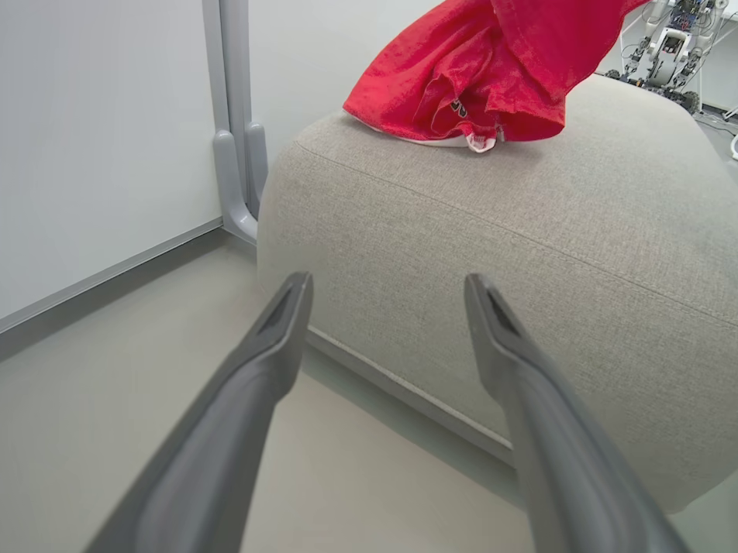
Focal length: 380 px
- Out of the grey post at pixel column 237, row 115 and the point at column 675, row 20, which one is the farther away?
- The point at column 675, row 20.
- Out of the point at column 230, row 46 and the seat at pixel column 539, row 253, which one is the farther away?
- The point at column 230, row 46.
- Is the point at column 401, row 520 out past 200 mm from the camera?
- Yes.
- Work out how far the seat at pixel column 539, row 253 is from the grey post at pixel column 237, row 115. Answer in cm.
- My estimate is 55.6 cm.
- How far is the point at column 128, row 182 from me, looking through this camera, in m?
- Somewhere near 0.533 m.
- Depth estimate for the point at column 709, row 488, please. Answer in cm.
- Roughly 32.4 cm.
